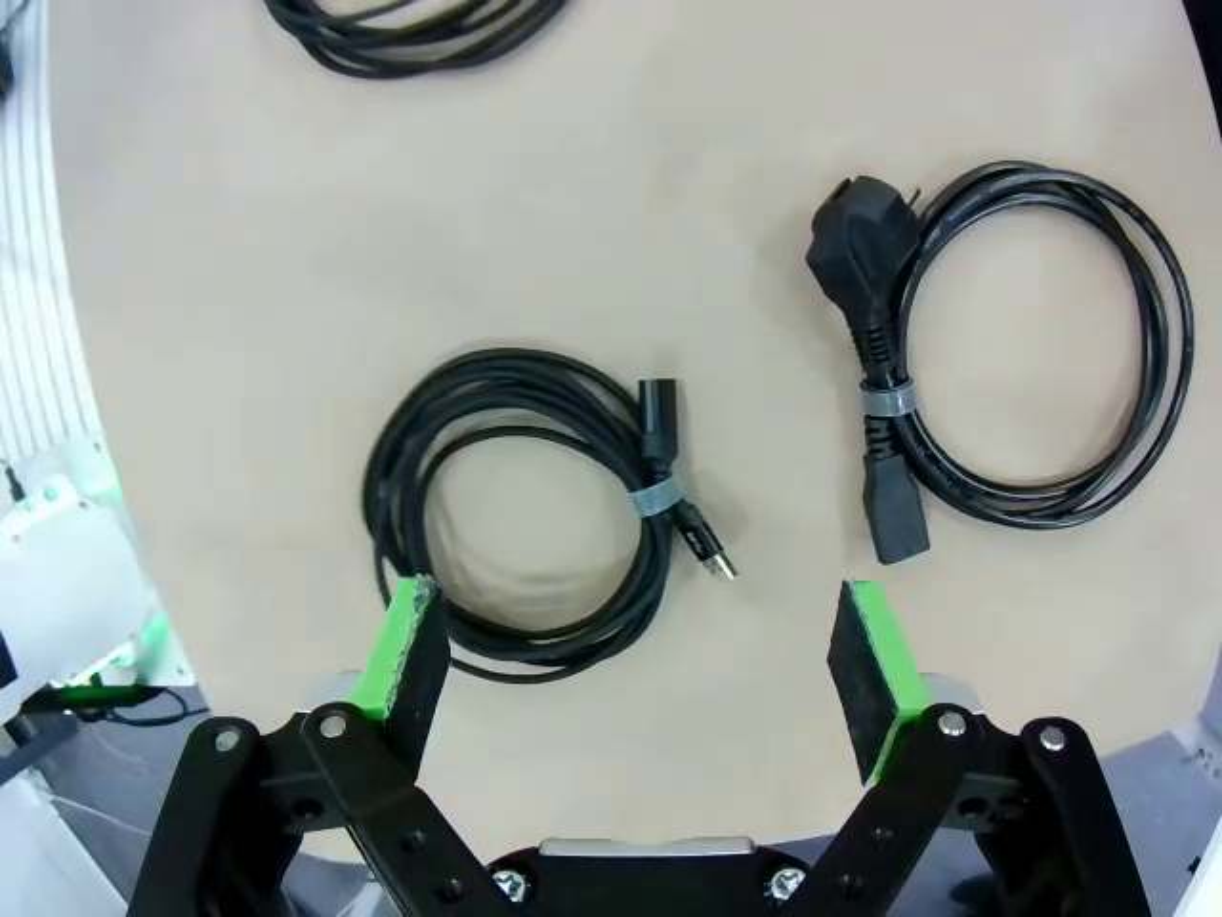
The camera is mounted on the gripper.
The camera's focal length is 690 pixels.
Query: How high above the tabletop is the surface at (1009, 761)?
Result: 191 mm
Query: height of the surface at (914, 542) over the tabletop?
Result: 17 mm
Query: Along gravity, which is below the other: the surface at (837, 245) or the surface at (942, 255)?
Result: the surface at (942, 255)
